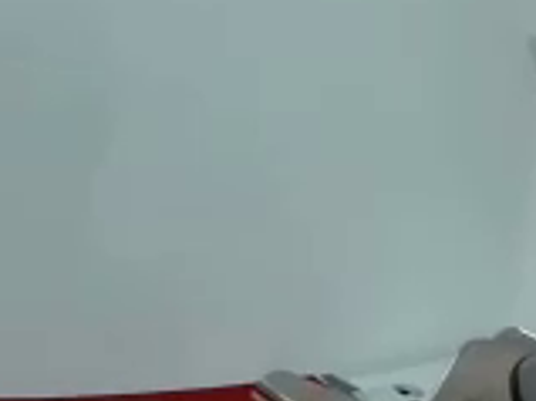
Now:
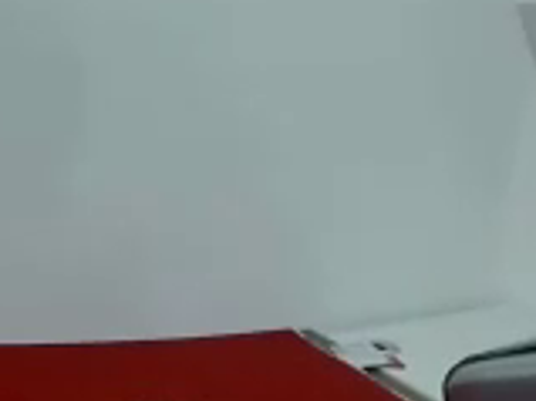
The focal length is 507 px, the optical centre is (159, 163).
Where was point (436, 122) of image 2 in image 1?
[452, 160]
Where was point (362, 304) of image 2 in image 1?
[382, 348]
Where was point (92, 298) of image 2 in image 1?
[111, 348]
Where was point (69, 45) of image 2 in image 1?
[86, 92]
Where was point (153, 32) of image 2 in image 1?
[171, 77]
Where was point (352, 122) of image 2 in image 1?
[369, 163]
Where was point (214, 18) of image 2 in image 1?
[231, 63]
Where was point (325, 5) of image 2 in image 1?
[340, 46]
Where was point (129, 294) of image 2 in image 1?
[149, 344]
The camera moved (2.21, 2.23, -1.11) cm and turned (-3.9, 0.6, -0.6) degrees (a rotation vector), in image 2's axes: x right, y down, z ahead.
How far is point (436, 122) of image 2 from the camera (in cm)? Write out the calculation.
Match in image 1: (452, 160)
Lens distortion: too large to triangulate
Depth by eye: about 115.5 cm
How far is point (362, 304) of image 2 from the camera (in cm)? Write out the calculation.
Match in image 1: (382, 348)
Lens distortion: too large to triangulate
Depth by eye: about 111.6 cm
